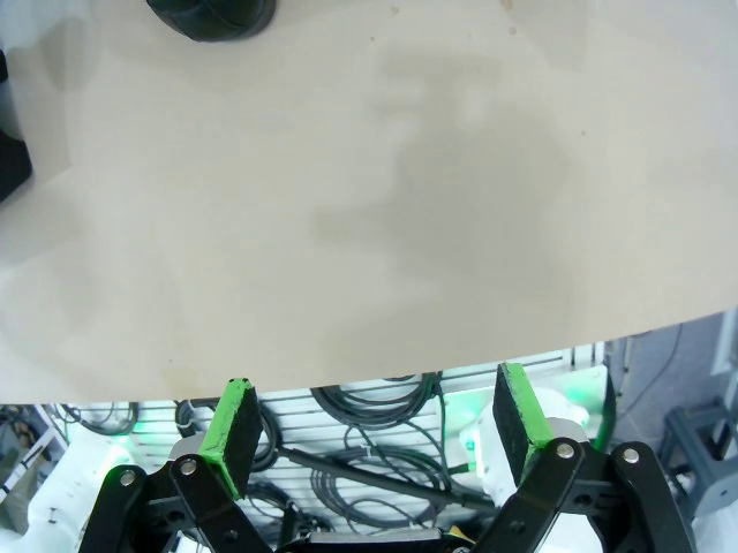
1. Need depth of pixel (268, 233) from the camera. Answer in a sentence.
Along the camera's viewing axis, pixel (268, 233) is 0.323 meters out.
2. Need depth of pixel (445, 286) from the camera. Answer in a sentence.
Along the camera's viewing axis, pixel (445, 286) is 0.326 meters out.
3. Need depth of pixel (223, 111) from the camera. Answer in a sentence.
Along the camera's viewing axis, pixel (223, 111) is 0.284 meters out.
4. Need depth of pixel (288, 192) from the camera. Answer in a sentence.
Along the camera's viewing axis, pixel (288, 192) is 0.308 meters out.
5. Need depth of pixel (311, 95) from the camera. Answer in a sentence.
Along the camera's viewing axis, pixel (311, 95) is 0.274 meters out.
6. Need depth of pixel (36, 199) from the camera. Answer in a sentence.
Along the camera's viewing axis, pixel (36, 199) is 0.334 meters out.
